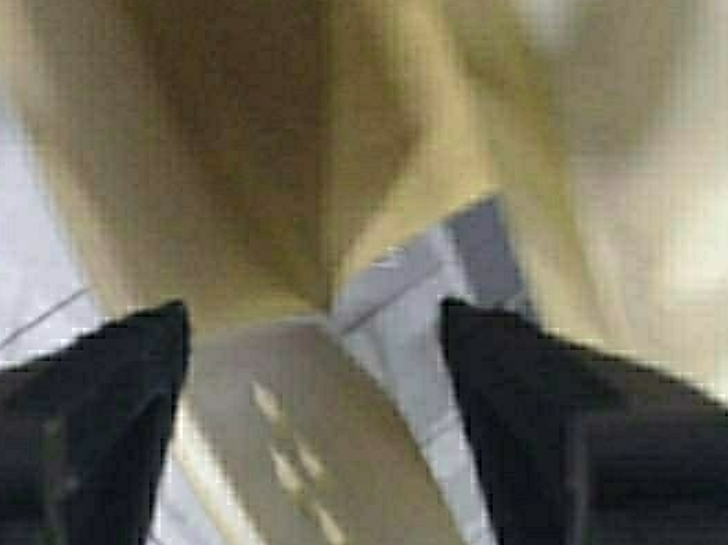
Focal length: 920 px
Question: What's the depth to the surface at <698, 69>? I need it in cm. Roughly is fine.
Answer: Roughly 37 cm.

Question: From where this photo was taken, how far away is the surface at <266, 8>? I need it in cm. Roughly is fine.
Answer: Approximately 58 cm.

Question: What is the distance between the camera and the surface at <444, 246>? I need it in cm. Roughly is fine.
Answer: It's 124 cm away.

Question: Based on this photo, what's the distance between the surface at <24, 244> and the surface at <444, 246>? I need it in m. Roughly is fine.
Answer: ~0.54 m

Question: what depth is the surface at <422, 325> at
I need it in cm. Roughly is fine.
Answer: 127 cm or so.

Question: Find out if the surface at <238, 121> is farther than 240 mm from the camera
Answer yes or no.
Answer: Yes.

